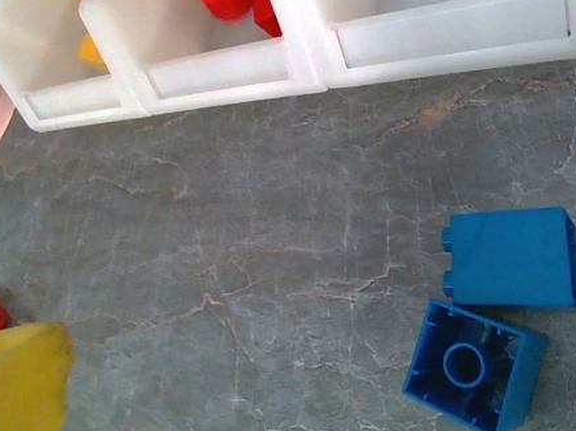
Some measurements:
> Which of the image's two halves, left or right, should you print if you want the blue lego at pixel (475, 366) out of the print?
Left.
> If the camera had to dodge the blue lego at pixel (475, 366), which way should it dodge, right or left?
Left.
